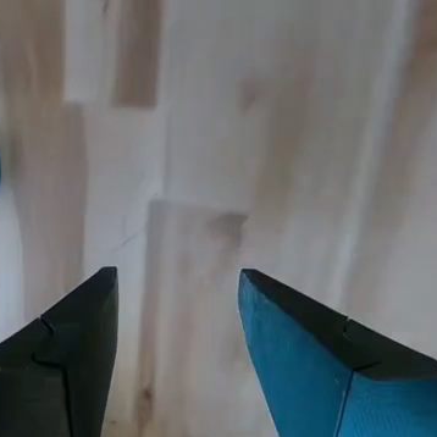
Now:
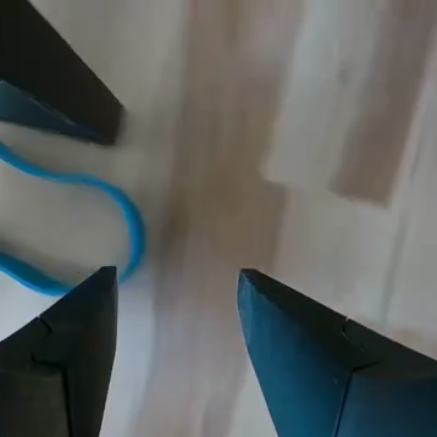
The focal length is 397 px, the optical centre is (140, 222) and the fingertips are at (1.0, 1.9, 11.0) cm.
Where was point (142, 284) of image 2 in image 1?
[5, 197]
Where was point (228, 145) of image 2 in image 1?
[37, 80]
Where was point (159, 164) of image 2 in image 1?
out of view
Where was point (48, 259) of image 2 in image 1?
out of view
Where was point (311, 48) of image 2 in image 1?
out of view
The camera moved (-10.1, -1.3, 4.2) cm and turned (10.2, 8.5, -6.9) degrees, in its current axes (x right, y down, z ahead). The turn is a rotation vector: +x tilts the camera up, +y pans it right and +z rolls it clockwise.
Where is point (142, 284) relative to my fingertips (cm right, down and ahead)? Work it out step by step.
Same point in image 1: (5, 197)
Lens distortion: small
With the camera's turn undone = (5, 197) rotated by (-10.2, -8.5, 6.9) degrees = (-65, 248)
Parallax in x = -65 - 142 = -207 px
Pixels from centre = -65 - 140 = -205 px
Depth = (focal length × move right - pixels from centre × move ahead) / parallax = (397 × (-10.1) - (-205) × 4.2) / (-207) = (-4009.7 - (-861)) / (-207) = -3148.7 / (-207) = 15.2 cm
Right of the camera = (x - centre x) × depth / focal length = (142 - 140) × 15.2 / 397 = 0.1 cm
Down from the camera = (y - centre y) × depth / focal length = (284 - 222) × 15.2 / 397 = 2.4 cm
Offset = (right, down, depth) - fingertips = (0.1, 2.4, 15.2) - (1.0, 1.9, 11.0) = (-0.9, 0.5, 4.2) cm
Between the fingers? no
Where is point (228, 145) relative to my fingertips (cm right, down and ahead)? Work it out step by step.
Same point in image 1: (37, 80)
Lens distortion: small
With the camera's turn undone = (37, 80) rotated by (-10.2, -8.5, 6.9) degrees = (-8, 136)
Parallax in x = -8 - 228 = -236 px
Pixels from centre = -8 - 140 = -148 px
Depth = (focal length × move right - pixels from centre × move ahead) / parallax = (397 × (-10.1) - (-148) × 4.2) / (-236) = (-4009.7 - (-621.6)) / (-236) = -3388.1 / (-236) = 14.4 cm
Right of the camera = (x - centre x) × depth / focal length = (228 - 140) × 14.4 / 397 = 3.2 cm
Down from the camera = (y - centre y) × depth / focal length = (145 - 222) × 14.4 / 397 = -2.8 cm
Offset = (right, down, depth) - fingertips = (3.2, -2.8, 14.4) - (1.0, 1.9, 11.0) = (2.2, -4.7, 3.4) cm
Between the fingers? no
